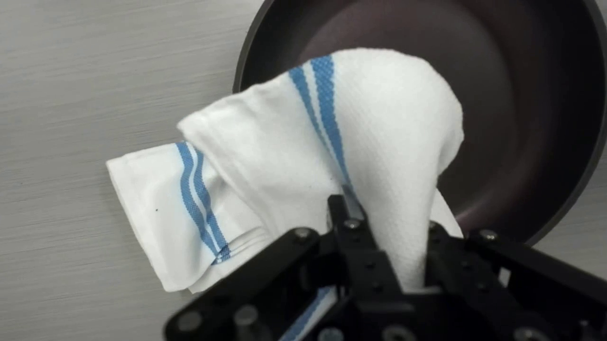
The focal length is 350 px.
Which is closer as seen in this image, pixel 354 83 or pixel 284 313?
pixel 284 313

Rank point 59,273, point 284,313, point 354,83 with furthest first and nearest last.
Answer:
point 59,273
point 354,83
point 284,313

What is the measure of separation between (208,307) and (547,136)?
14.21 inches

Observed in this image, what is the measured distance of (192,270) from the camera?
1.126 ft

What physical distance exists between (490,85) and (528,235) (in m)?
0.144

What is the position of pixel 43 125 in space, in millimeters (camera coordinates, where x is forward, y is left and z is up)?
(359, 269, 47)

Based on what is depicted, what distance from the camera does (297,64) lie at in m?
0.334

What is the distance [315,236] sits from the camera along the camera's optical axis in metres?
0.119

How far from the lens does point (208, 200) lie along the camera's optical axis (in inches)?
13.31

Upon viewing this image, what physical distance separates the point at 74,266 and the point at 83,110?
174 mm

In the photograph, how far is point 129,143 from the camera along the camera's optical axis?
1.183ft

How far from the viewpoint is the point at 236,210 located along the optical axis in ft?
1.138

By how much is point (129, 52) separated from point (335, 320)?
1.147 feet

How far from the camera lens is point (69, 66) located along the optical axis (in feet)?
1.139

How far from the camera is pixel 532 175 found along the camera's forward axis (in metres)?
0.336

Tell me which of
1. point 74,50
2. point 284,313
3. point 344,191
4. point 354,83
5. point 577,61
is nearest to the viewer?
point 284,313

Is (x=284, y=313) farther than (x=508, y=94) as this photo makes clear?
No

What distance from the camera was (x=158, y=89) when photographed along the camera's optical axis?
34.9cm

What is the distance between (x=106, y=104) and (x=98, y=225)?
0.130 metres

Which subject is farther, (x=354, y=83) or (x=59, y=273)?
(x=59, y=273)

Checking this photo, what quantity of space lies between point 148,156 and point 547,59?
381 millimetres

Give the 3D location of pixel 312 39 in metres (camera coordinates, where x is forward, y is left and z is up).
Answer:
(0.331, -0.008, 0.126)

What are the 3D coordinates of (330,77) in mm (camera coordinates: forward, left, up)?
(140, -10, 38)
